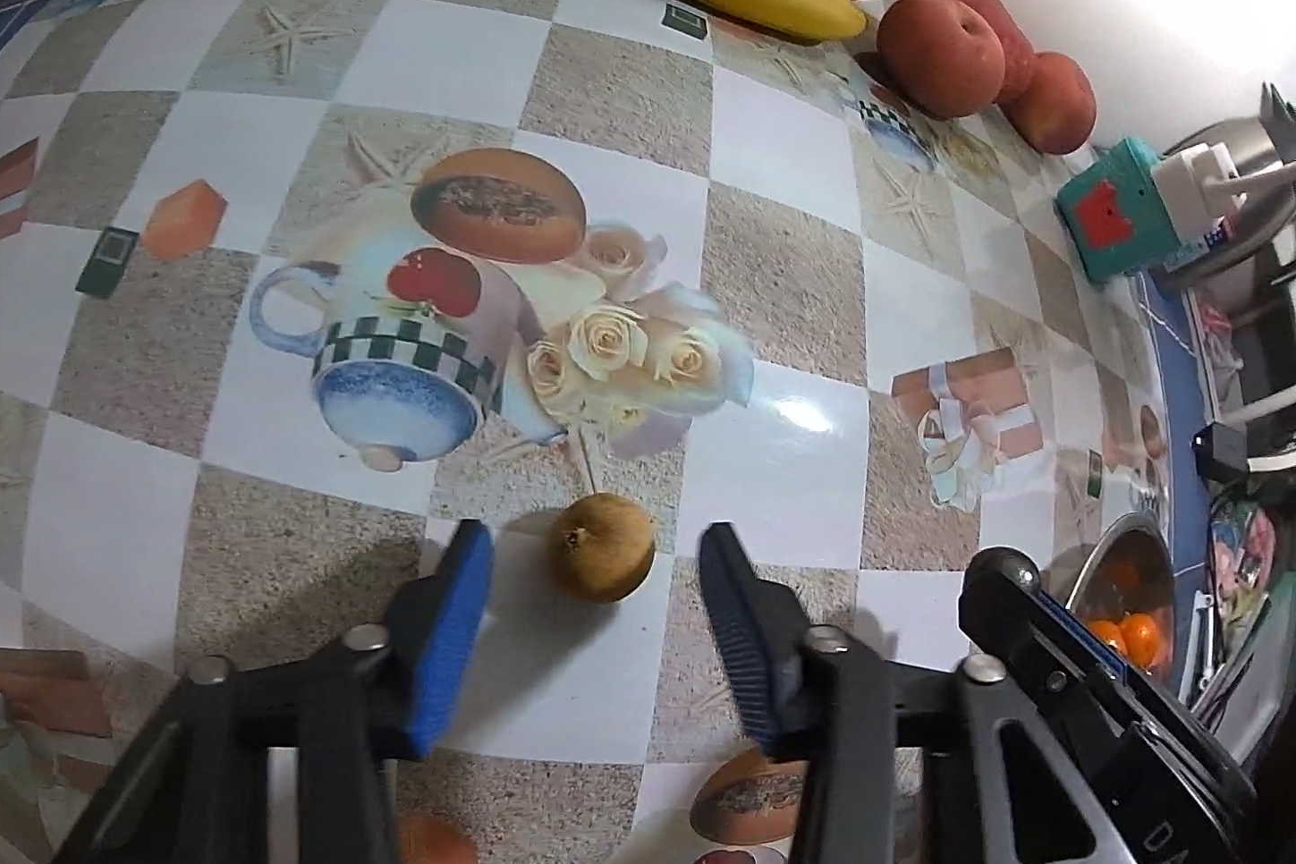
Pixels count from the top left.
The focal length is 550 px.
Operator: Estimate the small brown round fruit at x=603, y=539's real width, not how big it looks in the image. Report lengths in millimetres. No need to be exact. Answer in a sentence.
Robot: In reality, the small brown round fruit at x=603, y=539 is 24 mm wide.
Operator: Where along the depth axis is the small brown round fruit at x=603, y=539, counting from the camera? Report lengths in millimetres. No need to be exact. Answer in a sentence.
Robot: The small brown round fruit at x=603, y=539 is at a depth of 120 mm.
